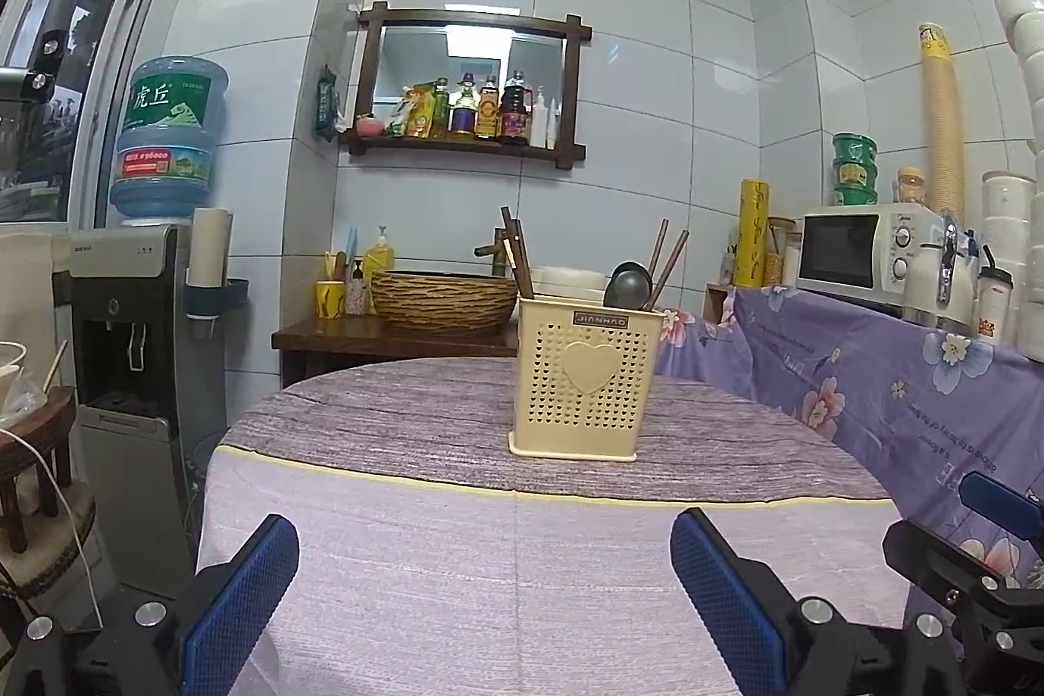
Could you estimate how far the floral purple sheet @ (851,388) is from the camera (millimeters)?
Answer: 740 millimeters
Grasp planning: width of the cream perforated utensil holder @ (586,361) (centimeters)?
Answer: 13 centimeters
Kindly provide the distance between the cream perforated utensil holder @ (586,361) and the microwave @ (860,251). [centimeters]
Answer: 96 centimeters
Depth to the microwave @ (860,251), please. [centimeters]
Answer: 83 centimeters
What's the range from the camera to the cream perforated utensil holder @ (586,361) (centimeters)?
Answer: 43 centimeters
